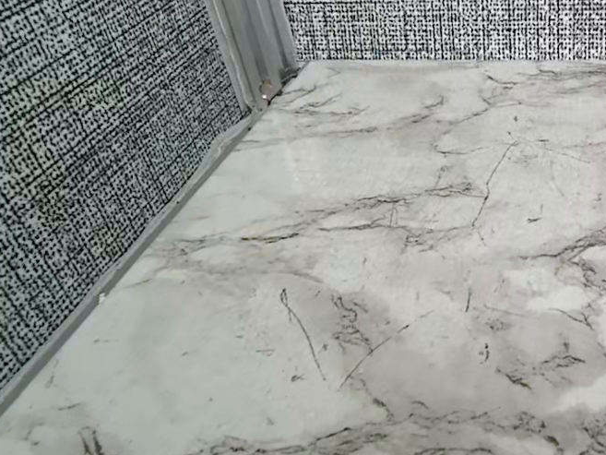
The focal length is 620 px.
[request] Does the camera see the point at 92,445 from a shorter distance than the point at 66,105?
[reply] yep
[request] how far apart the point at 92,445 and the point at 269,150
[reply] 19.6 centimetres
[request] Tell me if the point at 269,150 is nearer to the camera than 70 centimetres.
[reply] yep
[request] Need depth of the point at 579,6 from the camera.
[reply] 44.6 centimetres
